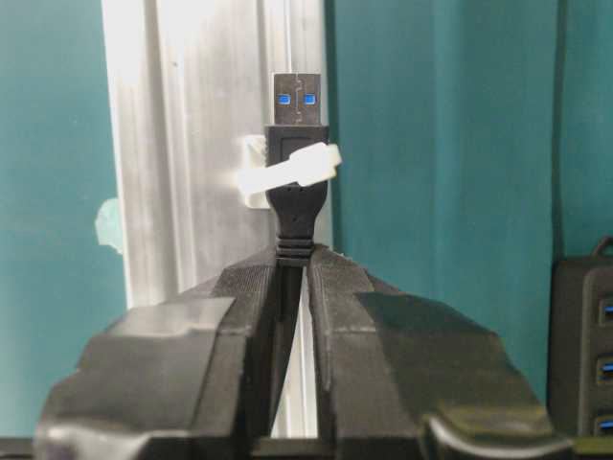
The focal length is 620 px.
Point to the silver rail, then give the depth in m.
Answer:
(183, 144), 0.186 m

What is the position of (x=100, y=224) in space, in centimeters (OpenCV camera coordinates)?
(-6.3, -0.5, 19.5)

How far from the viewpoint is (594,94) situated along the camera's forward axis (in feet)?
0.730

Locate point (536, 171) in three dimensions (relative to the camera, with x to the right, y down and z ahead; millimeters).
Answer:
(83, -24, 222)

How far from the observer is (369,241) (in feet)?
0.698

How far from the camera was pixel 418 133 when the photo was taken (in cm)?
21.1

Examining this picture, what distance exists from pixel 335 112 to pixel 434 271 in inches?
2.57

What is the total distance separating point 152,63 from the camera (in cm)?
18.2

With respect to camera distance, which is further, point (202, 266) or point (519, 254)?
point (519, 254)

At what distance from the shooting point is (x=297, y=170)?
5.89 inches

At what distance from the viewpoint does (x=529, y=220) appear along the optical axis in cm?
22.3

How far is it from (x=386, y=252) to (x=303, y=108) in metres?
0.078

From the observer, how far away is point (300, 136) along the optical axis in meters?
0.148

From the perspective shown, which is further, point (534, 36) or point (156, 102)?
point (534, 36)

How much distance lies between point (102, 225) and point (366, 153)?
8.9 cm

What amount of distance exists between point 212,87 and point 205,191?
0.031m

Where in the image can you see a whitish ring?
[288, 172]

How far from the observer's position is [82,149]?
0.191 m
